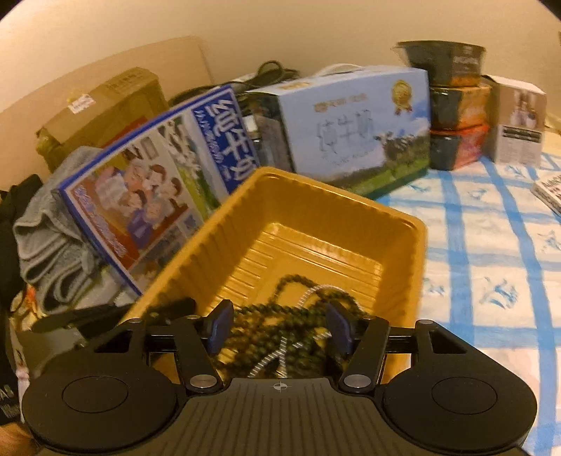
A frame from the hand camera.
Q1. How far into the scene is the spot at x=195, y=119, counting from the camera? In inches, please.
A1. The camera sees the spot at x=195, y=119 at a depth of 11.6 inches.

Q2. Of the spot at x=313, y=347 and the spot at x=393, y=121, which sits deeper in the scene?
A2. Ranking the spot at x=313, y=347 and the spot at x=393, y=121 by depth, the farther comes out as the spot at x=393, y=121.

Q3. What's farther from the viewpoint: the spot at x=354, y=23 or the spot at x=394, y=317?
A3. For the spot at x=354, y=23 versus the spot at x=394, y=317, the deeper object is the spot at x=354, y=23.

